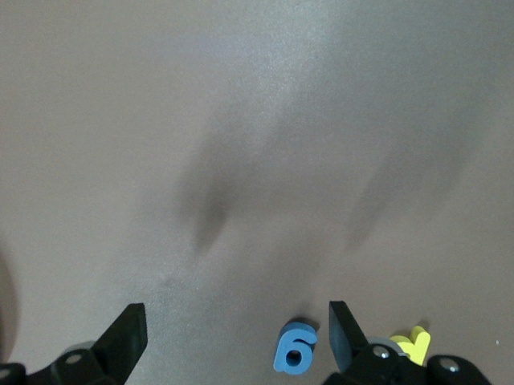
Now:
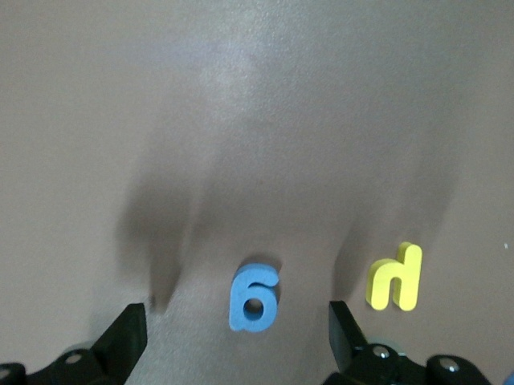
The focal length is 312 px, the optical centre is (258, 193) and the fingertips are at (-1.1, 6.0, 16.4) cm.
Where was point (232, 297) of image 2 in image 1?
[279, 346]
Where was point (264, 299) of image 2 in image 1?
[303, 352]
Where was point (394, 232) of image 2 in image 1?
[409, 314]
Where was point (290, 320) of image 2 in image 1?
[318, 368]
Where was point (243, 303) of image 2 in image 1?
[287, 352]
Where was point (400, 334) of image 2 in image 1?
out of view
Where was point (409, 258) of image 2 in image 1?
[419, 341]
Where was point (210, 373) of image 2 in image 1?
out of view
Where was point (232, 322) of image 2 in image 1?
[275, 365]
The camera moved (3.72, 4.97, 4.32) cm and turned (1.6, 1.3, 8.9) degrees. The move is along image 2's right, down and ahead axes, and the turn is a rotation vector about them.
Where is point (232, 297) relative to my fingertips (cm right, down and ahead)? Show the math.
Same point in image 1: (279, 346)
Lens distortion: small
Corrected for the turn = (279, 346) rotated by (-1.6, -1.3, -8.9) degrees = (297, 352)
Disparity in x = 297 - 232 = 65 px
Pixels from centre = 297 - 258 = 39 px
Depth = (focal length × move right - pixels from centre × move ahead) / disparity = (312 × 3.72 - 39 × 4.32) / 65 = (1160.64 - 168.48) / 65 = 992.16 / 65 = 15.3 cm
Right of the camera = (x - centre x) × depth / focal length = (232 - 258) × 15.3 / 312 = -1.3 cm
Down from the camera = (y - centre y) × depth / focal length = (297 - 193) × 15.3 / 312 = 5.1 cm
From the fingertips = (right, down, depth) - fingertips = (-1.3, 5.1, 15.3) - (-1.1, 6.0, 16.4) = (-0.2, -0.9, -1.1) cm
Is that point where the fingertips would close? yes
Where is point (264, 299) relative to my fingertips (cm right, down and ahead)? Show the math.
Same point in image 1: (303, 352)
Lens distortion: small
Corrected for the turn = (303, 352) rotated by (-1.6, -1.3, -8.9) degrees = (321, 354)
Disparity in x = 321 - 264 = 57 px
Pixels from centre = 321 - 258 = 63 px
Depth = (focal length × move right - pixels from centre × move ahead) / disparity = (312 × 3.72 - 63 × 4.32) / 57 = (1160.64 - 272.16) / 57 = 888.48 / 57 = 15.6 cm
Right of the camera = (x - centre x) × depth / focal length = (264 - 258) × 15.6 / 312 = 0.3 cm
Down from the camera = (y - centre y) × depth / focal length = (299 - 193) × 15.6 / 312 = 5.3 cm
From the fingertips = (right, down, depth) - fingertips = (0.3, 5.3, 15.6) - (-1.1, 6.0, 16.4) = (1.4, -0.7, -0.8) cm
Is that point where the fingertips would close? yes
